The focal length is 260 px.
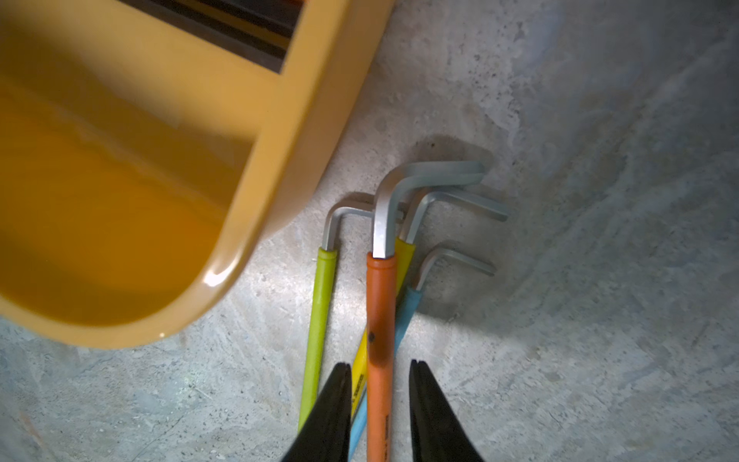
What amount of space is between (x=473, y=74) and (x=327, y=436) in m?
0.111

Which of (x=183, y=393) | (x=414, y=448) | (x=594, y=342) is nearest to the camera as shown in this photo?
(x=414, y=448)

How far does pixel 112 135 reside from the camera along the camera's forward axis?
113 millimetres

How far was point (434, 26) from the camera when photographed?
0.294ft

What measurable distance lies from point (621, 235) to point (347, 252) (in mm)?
106

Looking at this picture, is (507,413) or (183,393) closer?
(507,413)

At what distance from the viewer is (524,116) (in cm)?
9.2

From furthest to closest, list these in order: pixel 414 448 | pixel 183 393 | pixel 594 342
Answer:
pixel 183 393 → pixel 594 342 → pixel 414 448

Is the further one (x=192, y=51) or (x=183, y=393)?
(x=183, y=393)

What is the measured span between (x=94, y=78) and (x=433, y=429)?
0.578 ft

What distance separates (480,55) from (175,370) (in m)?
0.205

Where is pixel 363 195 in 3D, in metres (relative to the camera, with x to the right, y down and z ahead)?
(-0.004, -0.013, 0.107)

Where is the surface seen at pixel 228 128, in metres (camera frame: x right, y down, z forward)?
(-0.060, -0.039, 0.107)

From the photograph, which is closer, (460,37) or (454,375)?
(460,37)

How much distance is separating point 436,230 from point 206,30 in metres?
0.113

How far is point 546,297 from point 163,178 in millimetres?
171

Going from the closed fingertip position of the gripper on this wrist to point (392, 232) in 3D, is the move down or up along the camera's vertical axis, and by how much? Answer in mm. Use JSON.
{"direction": "up", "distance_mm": 49}

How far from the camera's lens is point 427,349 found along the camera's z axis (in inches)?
4.68

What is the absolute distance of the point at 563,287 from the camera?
0.342 feet

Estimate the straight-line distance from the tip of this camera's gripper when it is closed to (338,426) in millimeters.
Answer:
28

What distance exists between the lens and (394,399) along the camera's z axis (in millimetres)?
127

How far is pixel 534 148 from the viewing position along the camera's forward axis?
0.094 m

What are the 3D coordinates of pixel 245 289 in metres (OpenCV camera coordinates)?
(-0.062, 0.028, 0.126)

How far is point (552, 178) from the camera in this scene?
9.6cm

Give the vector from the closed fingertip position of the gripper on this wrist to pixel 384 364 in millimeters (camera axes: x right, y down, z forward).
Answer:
(3, -4, 1)

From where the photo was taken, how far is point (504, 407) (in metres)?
0.121

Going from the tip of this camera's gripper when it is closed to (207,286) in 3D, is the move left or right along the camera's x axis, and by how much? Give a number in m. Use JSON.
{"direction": "left", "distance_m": 0.037}
